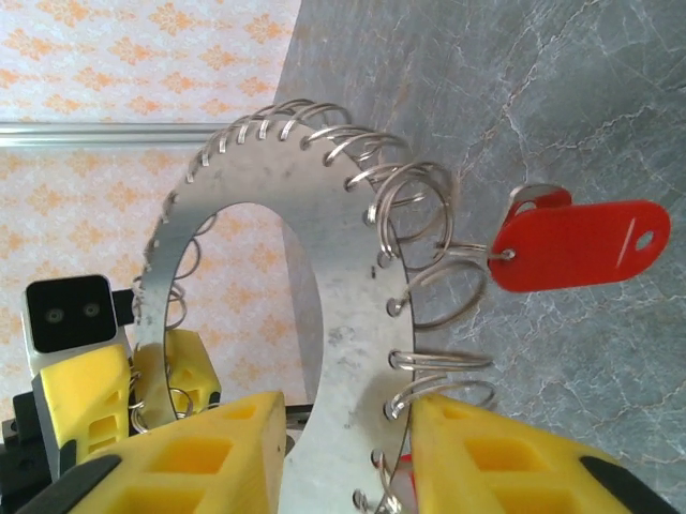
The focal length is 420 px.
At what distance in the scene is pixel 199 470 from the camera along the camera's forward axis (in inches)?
2.86

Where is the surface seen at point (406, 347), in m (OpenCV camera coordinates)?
(0.013, 0.021, 0.094)

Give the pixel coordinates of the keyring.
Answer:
(343, 343)

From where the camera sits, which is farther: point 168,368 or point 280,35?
point 280,35

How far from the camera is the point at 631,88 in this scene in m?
0.155

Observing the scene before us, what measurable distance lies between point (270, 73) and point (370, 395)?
703 mm

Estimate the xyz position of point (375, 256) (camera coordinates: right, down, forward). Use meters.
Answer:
(0.007, 0.001, 0.099)

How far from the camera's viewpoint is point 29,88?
651 mm

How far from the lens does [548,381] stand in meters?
0.208

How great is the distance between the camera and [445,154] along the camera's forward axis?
27.2 cm

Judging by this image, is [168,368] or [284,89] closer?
[168,368]

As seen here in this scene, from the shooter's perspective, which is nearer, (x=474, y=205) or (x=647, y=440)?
(x=647, y=440)

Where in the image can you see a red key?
[579,246]

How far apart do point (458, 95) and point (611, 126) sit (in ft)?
0.349

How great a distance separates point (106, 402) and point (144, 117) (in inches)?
29.37

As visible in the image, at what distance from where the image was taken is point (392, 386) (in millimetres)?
96

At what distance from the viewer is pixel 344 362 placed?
103mm

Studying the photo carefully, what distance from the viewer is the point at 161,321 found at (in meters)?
0.171

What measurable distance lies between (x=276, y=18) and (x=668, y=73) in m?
0.554
